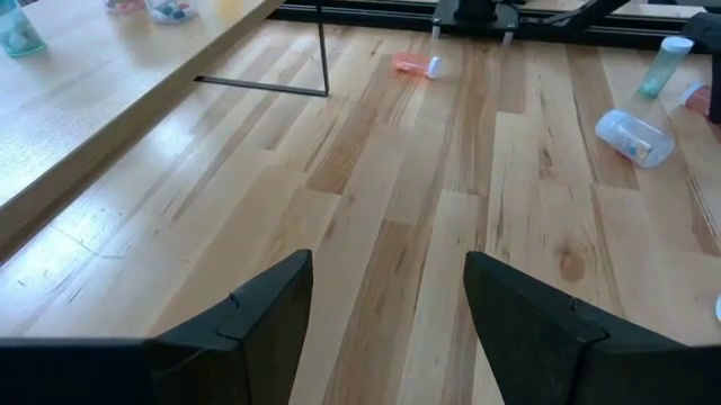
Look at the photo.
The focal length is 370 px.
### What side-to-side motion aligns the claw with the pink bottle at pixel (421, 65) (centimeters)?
6.6 centimeters to the right

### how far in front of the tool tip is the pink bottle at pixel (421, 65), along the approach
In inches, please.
around 16.4 inches

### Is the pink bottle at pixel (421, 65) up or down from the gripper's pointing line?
up

